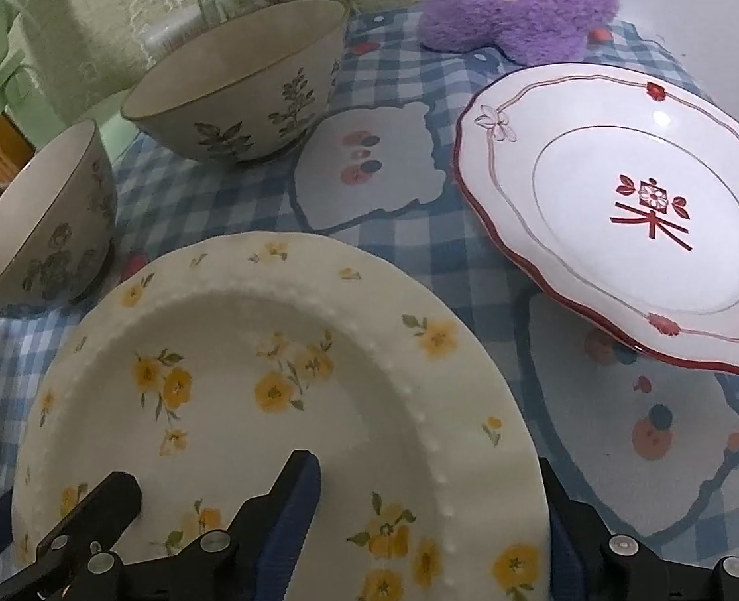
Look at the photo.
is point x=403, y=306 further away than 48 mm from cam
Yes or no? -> Yes
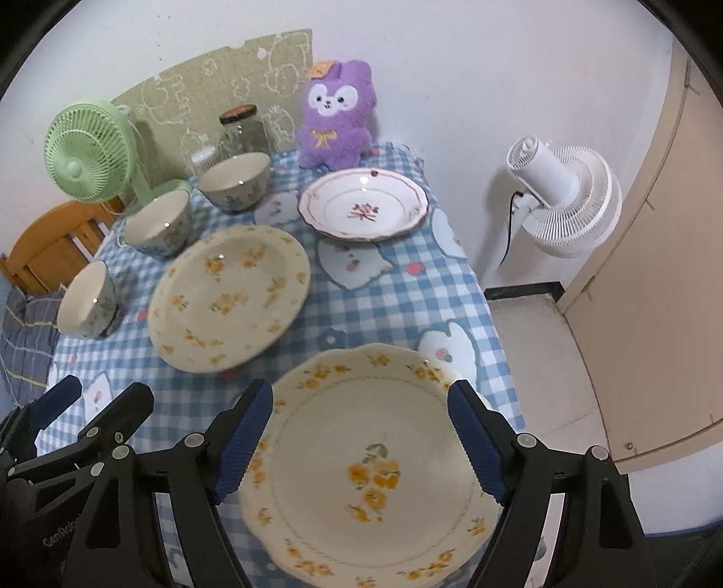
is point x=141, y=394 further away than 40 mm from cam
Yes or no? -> Yes
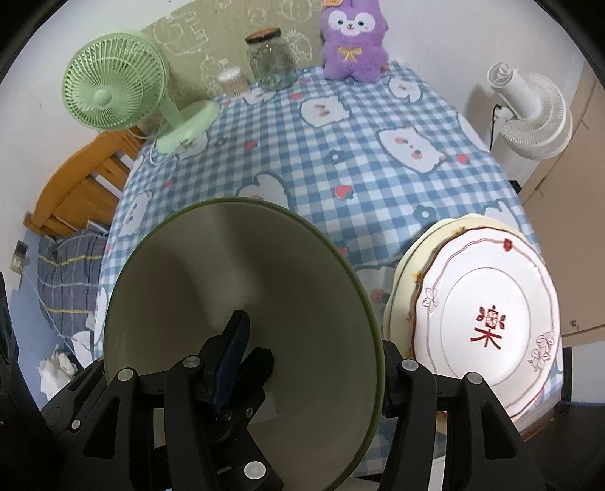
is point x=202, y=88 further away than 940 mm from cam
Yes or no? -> No
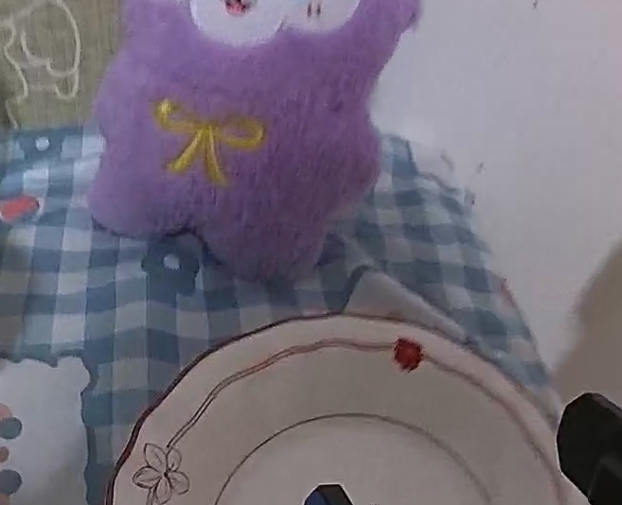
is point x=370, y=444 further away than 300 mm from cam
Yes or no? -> No
